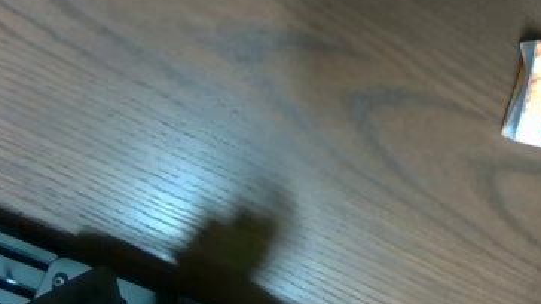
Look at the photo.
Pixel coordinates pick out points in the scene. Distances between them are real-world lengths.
point-to-point distance point (378, 294)–point (106, 9): 27.6 cm
dist point (425, 149) to point (405, 166): 2.0 cm
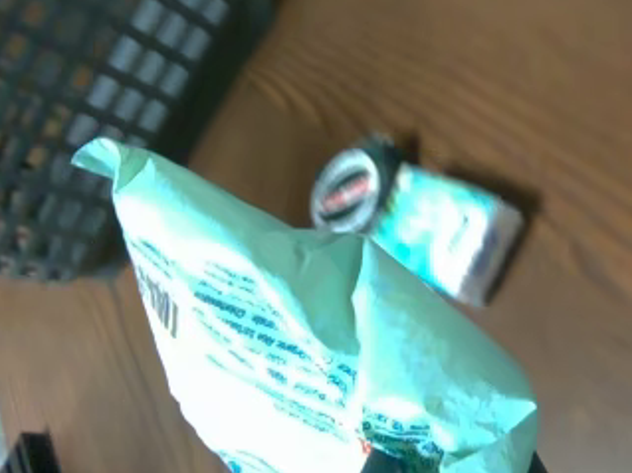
point-to-point distance point (379, 34)–point (304, 444): 40.8 cm
dist point (367, 402) to point (393, 361): 0.6 cm
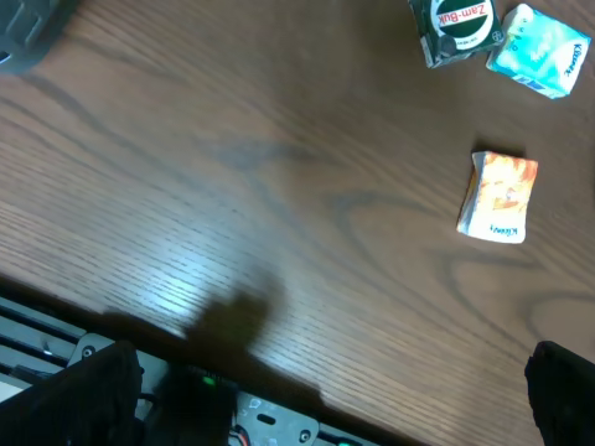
point-to-point distance point (493, 190)–point (195, 177): 24.7 cm
dist point (581, 126) to point (229, 58): 33.0 cm
